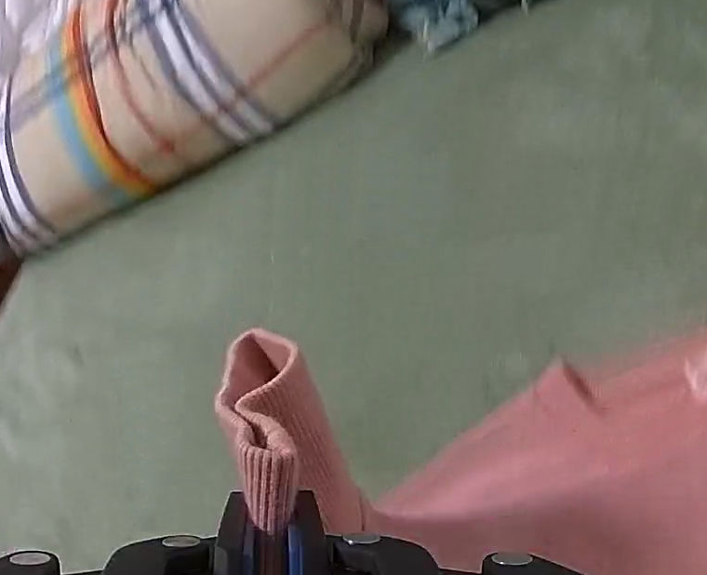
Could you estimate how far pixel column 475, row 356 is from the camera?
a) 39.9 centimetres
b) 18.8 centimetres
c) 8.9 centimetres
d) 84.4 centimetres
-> a
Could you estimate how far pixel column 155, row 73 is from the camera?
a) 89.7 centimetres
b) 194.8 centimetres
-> a
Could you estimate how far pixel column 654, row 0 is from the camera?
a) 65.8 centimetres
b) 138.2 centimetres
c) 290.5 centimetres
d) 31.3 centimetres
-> a
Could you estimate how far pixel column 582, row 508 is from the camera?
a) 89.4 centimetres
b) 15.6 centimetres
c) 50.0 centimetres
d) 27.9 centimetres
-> d
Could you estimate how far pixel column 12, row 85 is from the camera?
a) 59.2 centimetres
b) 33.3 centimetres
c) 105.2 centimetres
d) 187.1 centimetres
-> c
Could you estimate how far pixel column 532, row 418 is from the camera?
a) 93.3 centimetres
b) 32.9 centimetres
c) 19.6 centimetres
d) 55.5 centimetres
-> b
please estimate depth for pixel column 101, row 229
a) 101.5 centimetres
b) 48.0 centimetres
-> a
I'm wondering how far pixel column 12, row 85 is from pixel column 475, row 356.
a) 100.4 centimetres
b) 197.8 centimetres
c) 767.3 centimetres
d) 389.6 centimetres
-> a
